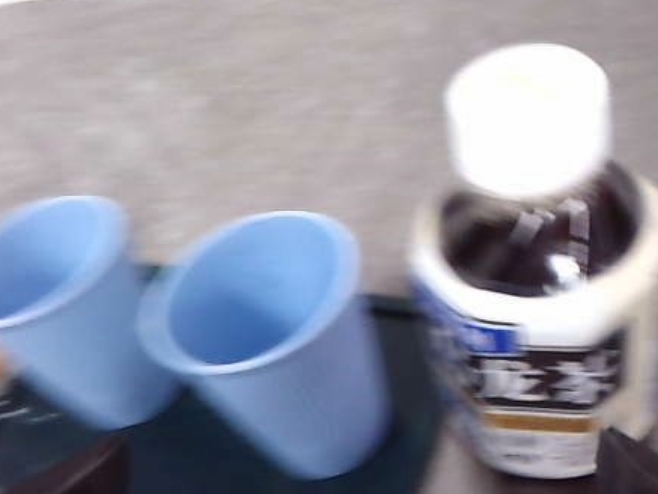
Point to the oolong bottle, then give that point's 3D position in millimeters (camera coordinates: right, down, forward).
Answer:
(538,323), at (47, 17, 149)

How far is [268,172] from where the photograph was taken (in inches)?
19.38

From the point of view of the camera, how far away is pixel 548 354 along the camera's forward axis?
0.155 metres

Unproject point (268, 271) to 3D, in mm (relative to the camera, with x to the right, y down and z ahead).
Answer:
(-26, 11, 292)

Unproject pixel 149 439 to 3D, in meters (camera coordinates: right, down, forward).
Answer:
(-0.092, 0.099, 0.349)

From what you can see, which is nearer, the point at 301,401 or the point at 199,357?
the point at 301,401

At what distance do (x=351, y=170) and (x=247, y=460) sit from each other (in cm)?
21.7

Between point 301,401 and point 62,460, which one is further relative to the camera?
point 62,460

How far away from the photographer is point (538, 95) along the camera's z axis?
5.52 inches

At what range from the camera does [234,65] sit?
618 millimetres

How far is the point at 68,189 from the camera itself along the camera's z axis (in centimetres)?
55.1

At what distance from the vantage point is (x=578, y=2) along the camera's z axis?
53.1 centimetres

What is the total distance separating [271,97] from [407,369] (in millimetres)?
305

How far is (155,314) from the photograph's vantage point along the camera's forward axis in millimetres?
264

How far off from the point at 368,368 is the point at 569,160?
0.149m

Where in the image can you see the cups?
(276, 338)

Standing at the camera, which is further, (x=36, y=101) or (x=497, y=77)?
(x=36, y=101)

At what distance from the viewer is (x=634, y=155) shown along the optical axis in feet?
1.305

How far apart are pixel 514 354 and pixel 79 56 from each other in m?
0.675
